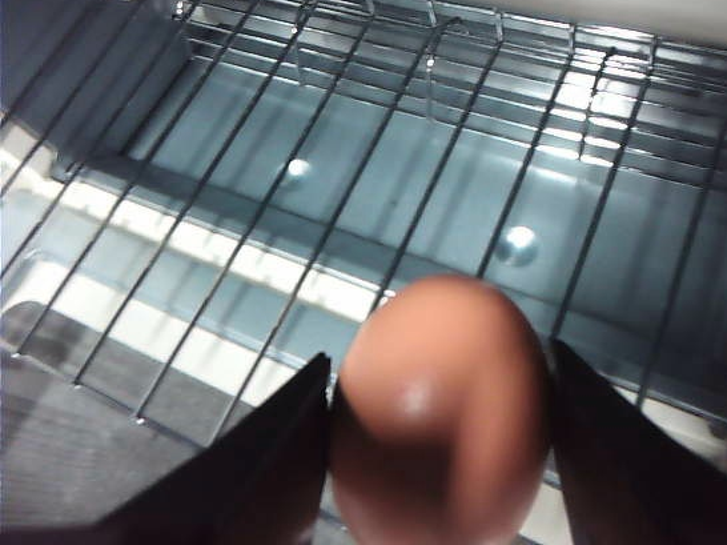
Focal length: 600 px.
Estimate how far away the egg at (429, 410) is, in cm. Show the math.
True size ≈ 3.8 cm
Edge pixels: (333, 410), (545, 410)
Size in the image = 545 − 333 = 212 px
Distance from the camera = focal length × true size / size in the image = 600 × 3.8 / 212 = 10.8 cm
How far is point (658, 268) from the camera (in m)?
0.220
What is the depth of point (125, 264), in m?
0.239
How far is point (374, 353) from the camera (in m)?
0.111
